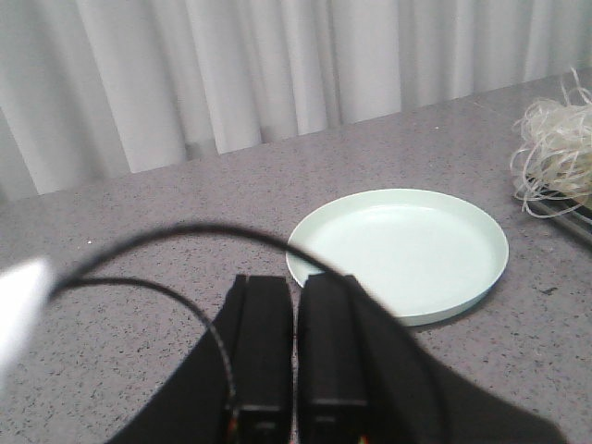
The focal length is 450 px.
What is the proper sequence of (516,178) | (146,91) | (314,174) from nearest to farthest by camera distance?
(516,178) → (314,174) → (146,91)

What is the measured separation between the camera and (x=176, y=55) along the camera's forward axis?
0.66 m

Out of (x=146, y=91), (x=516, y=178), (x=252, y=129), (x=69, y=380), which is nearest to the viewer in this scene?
(x=69, y=380)

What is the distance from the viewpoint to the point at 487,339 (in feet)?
1.04

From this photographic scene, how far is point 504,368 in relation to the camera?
296 mm

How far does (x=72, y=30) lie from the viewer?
613 millimetres

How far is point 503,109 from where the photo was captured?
2.298ft

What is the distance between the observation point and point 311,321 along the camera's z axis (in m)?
0.10

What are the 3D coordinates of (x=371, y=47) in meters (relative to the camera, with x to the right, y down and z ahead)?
(0.112, -0.231, 0.683)

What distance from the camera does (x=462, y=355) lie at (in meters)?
0.31

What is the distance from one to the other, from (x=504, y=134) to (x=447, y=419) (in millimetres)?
627

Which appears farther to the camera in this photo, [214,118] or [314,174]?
[214,118]

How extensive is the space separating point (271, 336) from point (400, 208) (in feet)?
1.30

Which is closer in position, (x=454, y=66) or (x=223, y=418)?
(x=223, y=418)

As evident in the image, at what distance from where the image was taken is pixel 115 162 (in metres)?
0.71

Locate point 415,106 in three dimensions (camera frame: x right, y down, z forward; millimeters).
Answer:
(202, -161, 772)

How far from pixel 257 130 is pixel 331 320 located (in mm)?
649

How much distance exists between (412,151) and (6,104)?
21.49 inches

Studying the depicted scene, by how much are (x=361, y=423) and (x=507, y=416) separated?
2.4cm

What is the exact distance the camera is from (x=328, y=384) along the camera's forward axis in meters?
0.08

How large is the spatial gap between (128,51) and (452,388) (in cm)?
64.5

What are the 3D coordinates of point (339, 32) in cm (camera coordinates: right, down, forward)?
(6.6, -25.6, 69.2)

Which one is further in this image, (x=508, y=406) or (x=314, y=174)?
(x=314, y=174)
